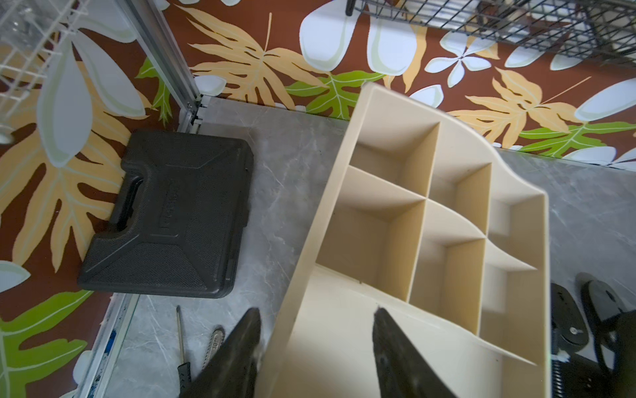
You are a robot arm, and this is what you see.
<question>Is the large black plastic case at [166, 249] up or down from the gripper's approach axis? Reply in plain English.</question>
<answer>For pointing at the large black plastic case at [166, 249], the required vertical shift in the end effector's frame is down.</answer>
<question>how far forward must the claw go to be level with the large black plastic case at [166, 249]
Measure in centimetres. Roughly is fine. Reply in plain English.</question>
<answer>The axial distance from the jaws to the large black plastic case at [166, 249] is 18 centimetres.</answer>
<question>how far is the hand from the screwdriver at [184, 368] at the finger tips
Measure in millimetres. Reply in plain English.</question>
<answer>The screwdriver at [184, 368] lies roughly 320 millimetres from the fingertips.</answer>
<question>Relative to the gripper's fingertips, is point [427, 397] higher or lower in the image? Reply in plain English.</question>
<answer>Point [427, 397] is lower in the image.</answer>
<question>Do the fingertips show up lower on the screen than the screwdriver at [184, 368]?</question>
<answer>No.</answer>
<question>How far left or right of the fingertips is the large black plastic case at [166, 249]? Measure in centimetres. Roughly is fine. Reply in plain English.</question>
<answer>The side-to-side move that centers the gripper on the large black plastic case at [166, 249] is 20 centimetres left.</answer>
